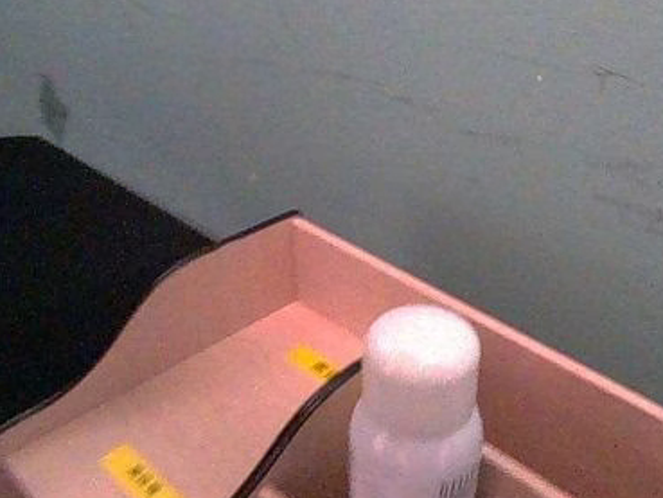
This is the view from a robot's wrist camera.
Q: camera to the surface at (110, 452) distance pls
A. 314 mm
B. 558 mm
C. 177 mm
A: A
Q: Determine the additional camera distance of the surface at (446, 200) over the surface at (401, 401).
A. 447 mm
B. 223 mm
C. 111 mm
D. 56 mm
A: B
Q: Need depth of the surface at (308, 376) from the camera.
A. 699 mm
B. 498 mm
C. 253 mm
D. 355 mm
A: D
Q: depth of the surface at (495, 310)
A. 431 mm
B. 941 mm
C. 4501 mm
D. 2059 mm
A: A
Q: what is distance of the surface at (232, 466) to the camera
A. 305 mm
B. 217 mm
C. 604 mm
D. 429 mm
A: A
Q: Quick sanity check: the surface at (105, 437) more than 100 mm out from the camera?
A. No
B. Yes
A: B
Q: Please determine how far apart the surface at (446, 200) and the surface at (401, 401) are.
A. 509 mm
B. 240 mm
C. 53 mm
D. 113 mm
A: B
